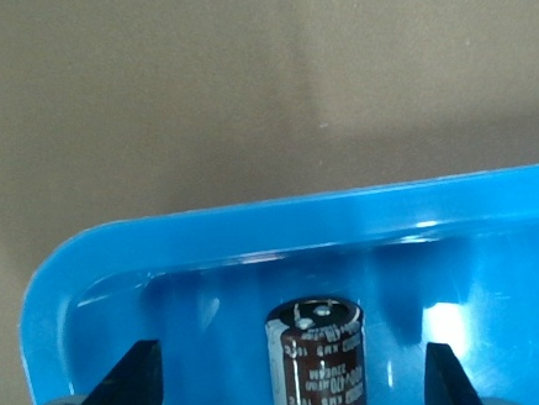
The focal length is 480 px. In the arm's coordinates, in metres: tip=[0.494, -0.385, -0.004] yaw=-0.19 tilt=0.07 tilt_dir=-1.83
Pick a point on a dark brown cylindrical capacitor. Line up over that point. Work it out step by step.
Dark brown cylindrical capacitor: at (315, 334)
Going straight down, the gripper lands at: (293, 371)
Gap right in the image ≈ 0.009 m
Gap up in the image ≈ 0.025 m
Image right, in the arm's axes = (cos(yaw), sin(yaw)) = (cos(-0.19), sin(-0.19)) = (0.982, -0.189)
Image up, in the arm's axes = (-sin(yaw), cos(yaw)) = (0.189, 0.982)
Move = gap right × image right + gap up × image up = 0.009 × (0.982, -0.189) + 0.025 × (0.189, 0.982) = (0.014, 0.023) m
Target = tip + move = (0.494, -0.385) + (0.014, 0.023) = (0.508, -0.362) m
Distance to move = √(0.014² + 0.023²) = 0.027 m
Lined up already (within 0.02 m)? 0.027 ≥ 0.02, so no
